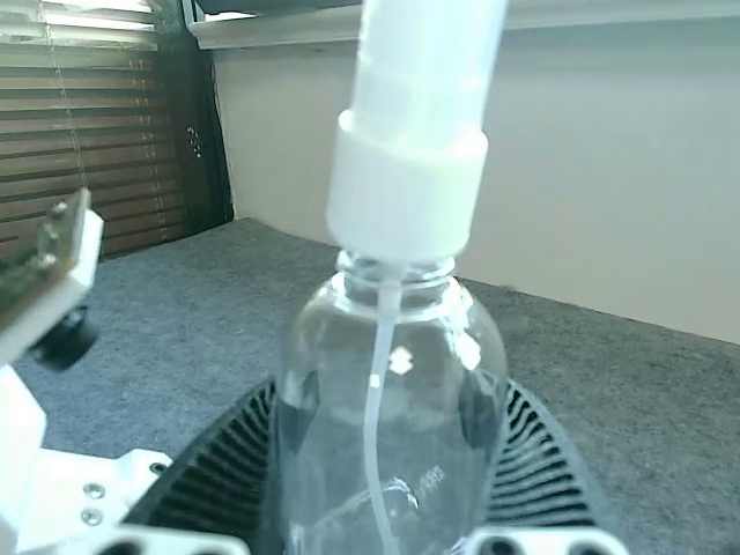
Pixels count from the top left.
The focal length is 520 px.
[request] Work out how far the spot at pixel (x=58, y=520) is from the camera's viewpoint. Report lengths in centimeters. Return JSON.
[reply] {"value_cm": 12.4}
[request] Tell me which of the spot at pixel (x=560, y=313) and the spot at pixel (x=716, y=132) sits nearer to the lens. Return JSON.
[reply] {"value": "spot at pixel (x=716, y=132)"}
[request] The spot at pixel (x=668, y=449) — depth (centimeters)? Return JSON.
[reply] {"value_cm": 31.6}
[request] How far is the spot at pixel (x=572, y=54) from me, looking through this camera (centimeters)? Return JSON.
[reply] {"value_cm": 44.1}
